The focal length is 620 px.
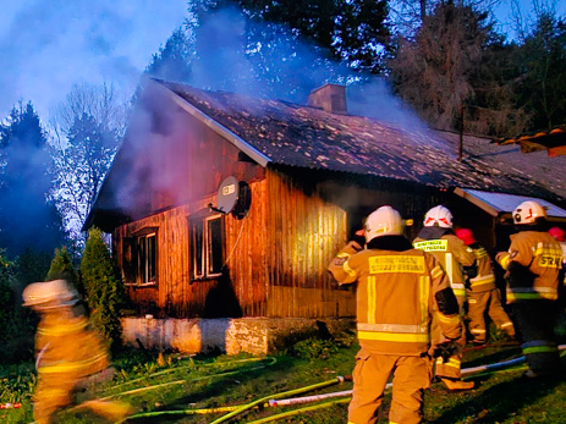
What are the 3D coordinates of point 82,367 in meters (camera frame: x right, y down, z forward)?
(-1.94, 1.50, 5.93)

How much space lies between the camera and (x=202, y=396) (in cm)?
819

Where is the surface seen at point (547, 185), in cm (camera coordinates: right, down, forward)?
(692, -73, 1711)

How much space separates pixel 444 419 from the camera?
20.0 feet

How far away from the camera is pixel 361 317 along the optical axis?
193 inches

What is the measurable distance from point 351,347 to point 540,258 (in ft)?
16.5

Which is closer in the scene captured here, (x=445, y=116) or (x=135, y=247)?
(x=135, y=247)

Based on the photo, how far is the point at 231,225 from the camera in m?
13.1

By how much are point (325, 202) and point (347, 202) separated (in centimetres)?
58

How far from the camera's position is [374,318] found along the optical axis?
4.76m

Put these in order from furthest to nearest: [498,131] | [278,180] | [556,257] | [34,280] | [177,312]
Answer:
1. [498,131]
2. [34,280]
3. [177,312]
4. [278,180]
5. [556,257]

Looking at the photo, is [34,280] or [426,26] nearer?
[34,280]

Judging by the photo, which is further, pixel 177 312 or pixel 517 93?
pixel 517 93

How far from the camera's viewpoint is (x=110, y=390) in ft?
30.3

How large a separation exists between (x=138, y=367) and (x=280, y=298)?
9.69 feet

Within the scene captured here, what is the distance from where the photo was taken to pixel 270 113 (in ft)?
50.6

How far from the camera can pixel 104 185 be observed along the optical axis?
18.2 metres

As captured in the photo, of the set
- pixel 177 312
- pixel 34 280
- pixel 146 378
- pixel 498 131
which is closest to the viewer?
pixel 146 378

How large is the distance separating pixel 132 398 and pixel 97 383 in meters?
2.24

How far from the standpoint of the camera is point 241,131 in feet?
40.9

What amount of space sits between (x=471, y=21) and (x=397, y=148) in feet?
65.8

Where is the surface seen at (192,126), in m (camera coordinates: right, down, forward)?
(-2.19, -2.07, 14.80)

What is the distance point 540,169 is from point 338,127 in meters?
6.74
